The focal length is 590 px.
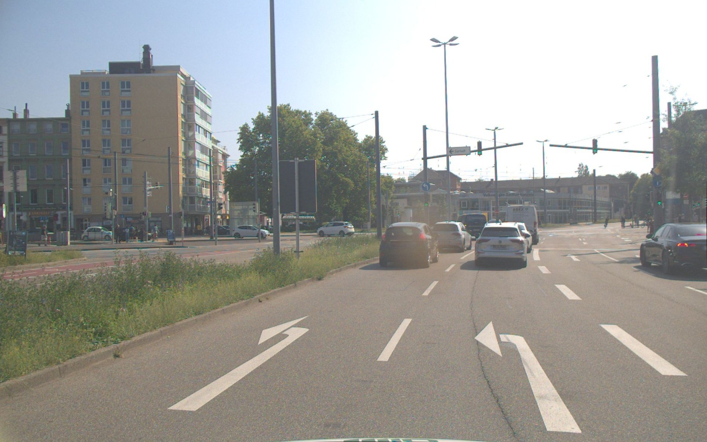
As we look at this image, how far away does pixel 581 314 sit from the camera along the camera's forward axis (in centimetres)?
991

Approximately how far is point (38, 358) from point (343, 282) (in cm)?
942

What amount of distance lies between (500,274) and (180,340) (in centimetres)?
1131

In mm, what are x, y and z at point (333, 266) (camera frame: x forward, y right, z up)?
(16572, -736, -1302)

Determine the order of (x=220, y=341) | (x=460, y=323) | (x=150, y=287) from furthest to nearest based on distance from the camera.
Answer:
(x=150, y=287), (x=460, y=323), (x=220, y=341)

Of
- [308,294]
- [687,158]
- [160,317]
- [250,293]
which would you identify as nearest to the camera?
[160,317]

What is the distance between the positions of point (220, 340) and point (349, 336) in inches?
66.6

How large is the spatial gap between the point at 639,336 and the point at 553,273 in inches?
371

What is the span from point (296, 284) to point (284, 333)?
5.49m

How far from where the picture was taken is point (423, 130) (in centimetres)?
3795

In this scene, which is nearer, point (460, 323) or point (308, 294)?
point (460, 323)

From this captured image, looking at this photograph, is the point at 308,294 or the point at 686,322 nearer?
the point at 686,322

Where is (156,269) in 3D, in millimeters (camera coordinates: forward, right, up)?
(10540, -3589, -871)

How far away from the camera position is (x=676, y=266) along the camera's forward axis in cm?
1727

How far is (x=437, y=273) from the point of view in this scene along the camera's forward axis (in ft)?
56.5

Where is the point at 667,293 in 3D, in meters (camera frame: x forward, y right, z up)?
(12.78, 6.62, -1.56)

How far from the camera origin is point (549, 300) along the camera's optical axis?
11.6 m

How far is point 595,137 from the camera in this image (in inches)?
1421

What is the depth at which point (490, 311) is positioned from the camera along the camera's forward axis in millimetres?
10278

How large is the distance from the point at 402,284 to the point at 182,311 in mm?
6729

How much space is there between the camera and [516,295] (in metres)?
12.3

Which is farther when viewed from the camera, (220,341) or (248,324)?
(248,324)

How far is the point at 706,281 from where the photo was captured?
1530 cm
